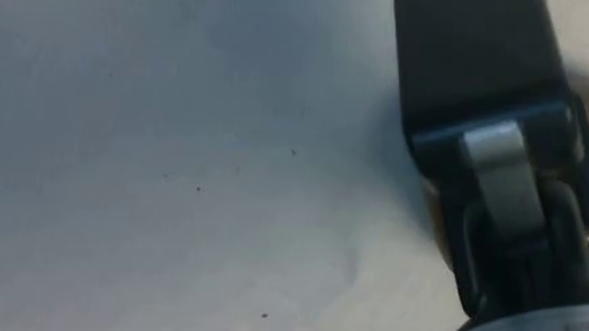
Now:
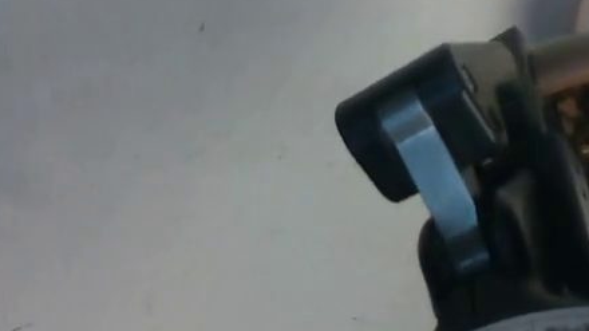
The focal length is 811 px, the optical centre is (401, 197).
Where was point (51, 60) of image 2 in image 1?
out of view
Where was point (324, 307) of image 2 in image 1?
out of view
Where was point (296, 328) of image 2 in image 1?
out of view
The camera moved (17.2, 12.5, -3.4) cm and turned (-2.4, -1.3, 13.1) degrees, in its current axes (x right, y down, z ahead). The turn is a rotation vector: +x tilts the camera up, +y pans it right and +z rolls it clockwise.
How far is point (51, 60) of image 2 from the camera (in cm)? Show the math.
Same point in image 1: out of view, so can't triangulate
Depth: about 40.7 cm
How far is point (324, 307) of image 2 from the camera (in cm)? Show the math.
Same point in image 1: out of view, so can't triangulate
Depth: about 60.0 cm
